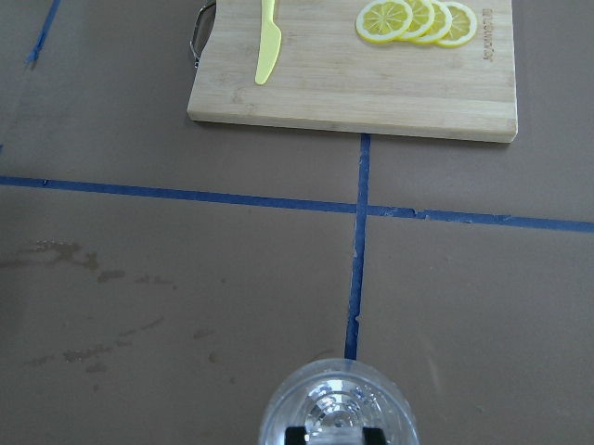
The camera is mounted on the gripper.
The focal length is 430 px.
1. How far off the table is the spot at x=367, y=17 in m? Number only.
0.022
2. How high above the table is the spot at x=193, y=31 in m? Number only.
0.000
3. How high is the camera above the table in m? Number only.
0.387
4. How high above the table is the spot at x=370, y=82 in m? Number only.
0.017
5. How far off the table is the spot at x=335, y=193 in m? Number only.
0.000
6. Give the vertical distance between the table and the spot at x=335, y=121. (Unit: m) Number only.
0.016
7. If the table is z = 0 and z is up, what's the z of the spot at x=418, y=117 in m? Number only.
0.017
